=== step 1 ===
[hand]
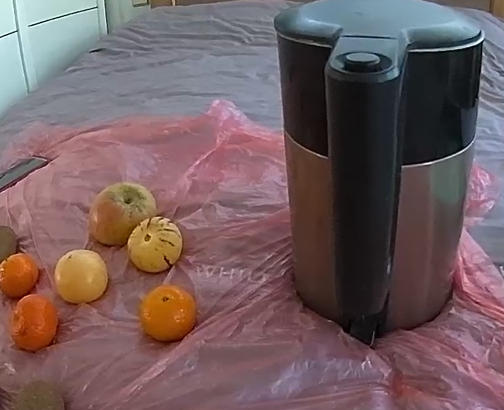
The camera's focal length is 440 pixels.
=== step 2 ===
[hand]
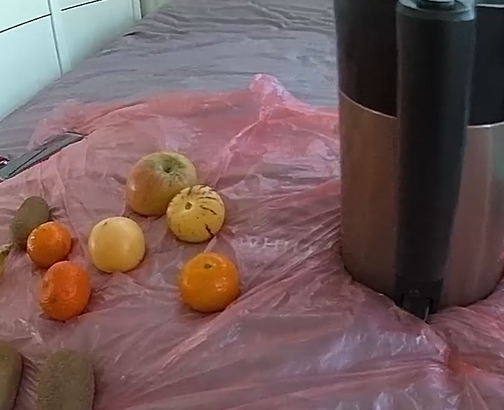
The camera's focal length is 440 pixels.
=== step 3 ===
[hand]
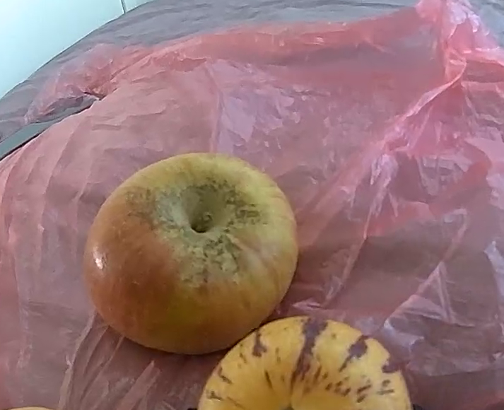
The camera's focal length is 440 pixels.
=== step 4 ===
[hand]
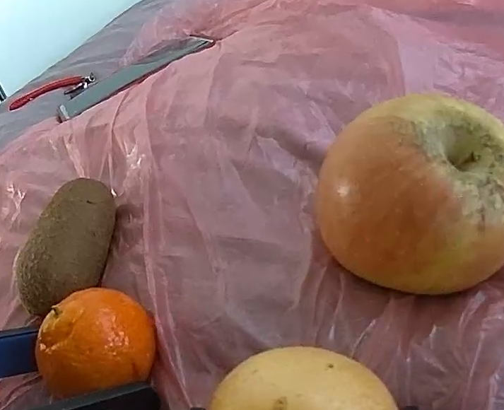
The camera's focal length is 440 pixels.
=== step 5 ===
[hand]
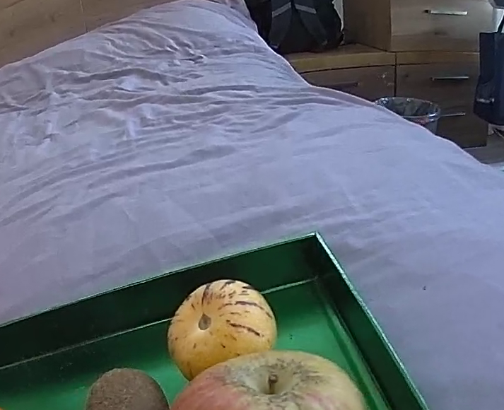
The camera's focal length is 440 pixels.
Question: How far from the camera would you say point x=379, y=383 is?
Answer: 7.0 inches

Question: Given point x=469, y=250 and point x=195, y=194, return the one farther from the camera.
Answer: point x=195, y=194

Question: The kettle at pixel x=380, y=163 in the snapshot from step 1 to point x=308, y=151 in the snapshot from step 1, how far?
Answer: 3.6 inches

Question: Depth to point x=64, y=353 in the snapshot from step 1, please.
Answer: 12.2 inches

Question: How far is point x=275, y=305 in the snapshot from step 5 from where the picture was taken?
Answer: 9.5 inches

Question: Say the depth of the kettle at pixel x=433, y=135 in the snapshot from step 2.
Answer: 6.5 inches

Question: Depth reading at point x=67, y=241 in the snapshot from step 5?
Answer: 13.3 inches

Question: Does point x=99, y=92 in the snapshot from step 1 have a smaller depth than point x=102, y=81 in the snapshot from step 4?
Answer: no

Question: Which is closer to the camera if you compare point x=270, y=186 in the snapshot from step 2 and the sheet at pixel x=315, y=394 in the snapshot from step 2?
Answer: the sheet at pixel x=315, y=394 in the snapshot from step 2

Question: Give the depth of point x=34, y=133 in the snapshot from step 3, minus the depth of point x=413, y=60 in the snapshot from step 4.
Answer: 7.2 inches

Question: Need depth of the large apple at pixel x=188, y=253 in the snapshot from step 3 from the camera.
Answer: 4.8 inches

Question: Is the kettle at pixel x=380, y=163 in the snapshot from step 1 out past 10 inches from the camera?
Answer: no

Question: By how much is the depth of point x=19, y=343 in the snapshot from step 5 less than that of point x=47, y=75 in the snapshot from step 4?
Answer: 10.4 inches

